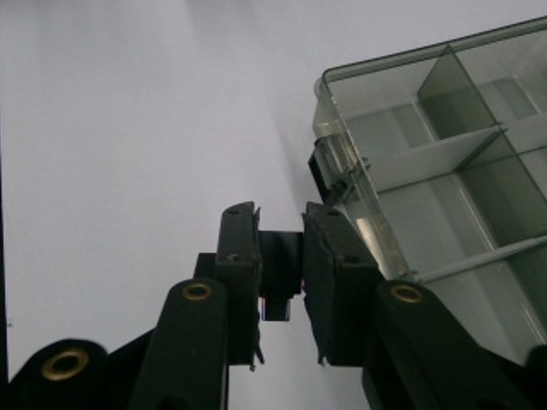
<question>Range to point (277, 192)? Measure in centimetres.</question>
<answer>19.5 centimetres</answer>
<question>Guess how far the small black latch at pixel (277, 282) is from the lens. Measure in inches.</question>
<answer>3.3 inches</answer>
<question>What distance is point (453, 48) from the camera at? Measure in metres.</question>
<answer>0.184 metres</answer>
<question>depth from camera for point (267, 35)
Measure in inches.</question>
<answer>9.3 inches</answer>
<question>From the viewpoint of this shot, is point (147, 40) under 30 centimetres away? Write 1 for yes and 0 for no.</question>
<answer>1</answer>
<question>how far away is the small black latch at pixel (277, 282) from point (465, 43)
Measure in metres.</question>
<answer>0.165 metres</answer>
